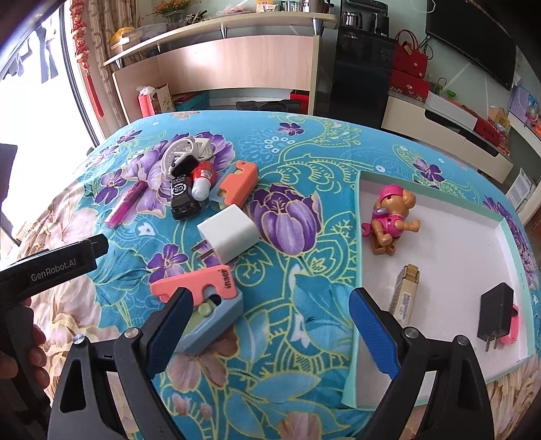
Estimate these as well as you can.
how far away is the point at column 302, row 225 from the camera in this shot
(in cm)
20.6
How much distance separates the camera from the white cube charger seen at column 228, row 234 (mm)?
171
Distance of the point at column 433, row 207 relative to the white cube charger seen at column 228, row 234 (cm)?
25.7
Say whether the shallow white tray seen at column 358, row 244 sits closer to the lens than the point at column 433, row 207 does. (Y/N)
Y
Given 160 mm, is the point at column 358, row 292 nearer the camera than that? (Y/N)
Y
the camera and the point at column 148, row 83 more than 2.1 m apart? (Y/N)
N
